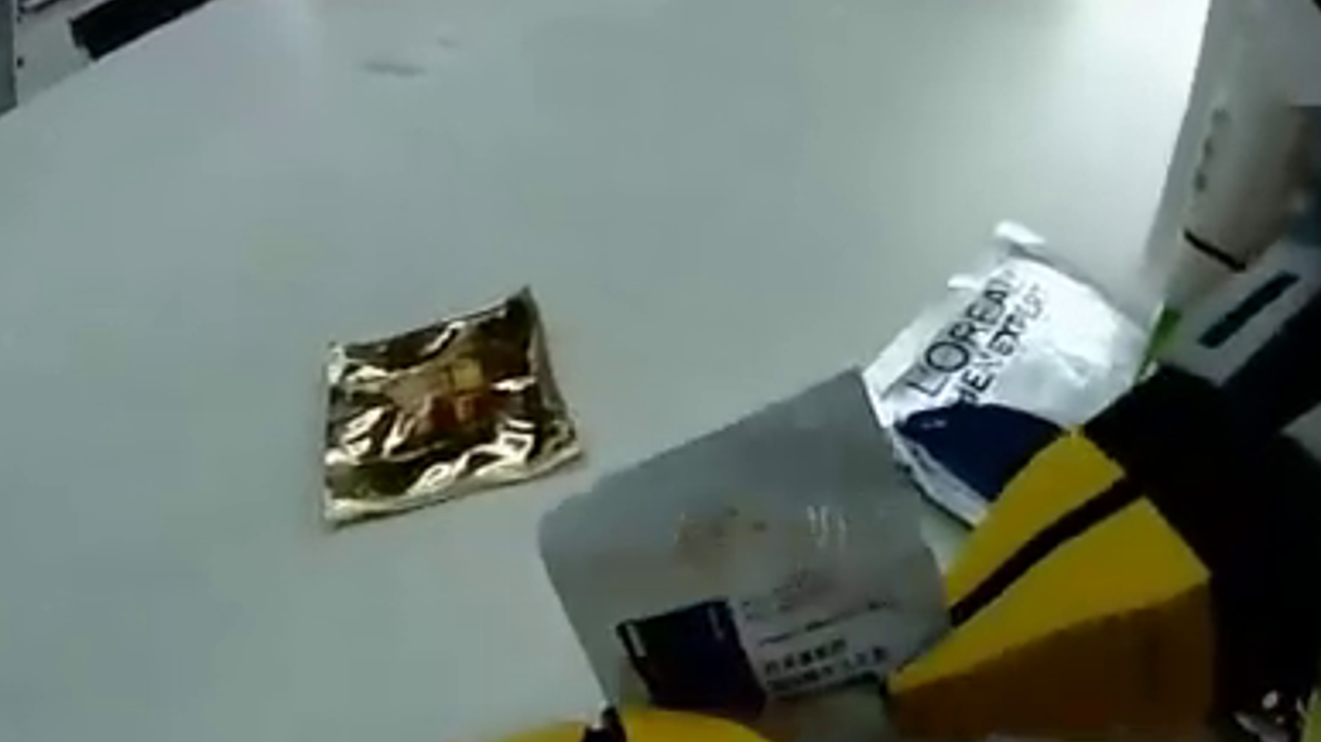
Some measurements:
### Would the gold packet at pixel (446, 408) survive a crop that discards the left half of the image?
no

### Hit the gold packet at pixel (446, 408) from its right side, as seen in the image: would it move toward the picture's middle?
no

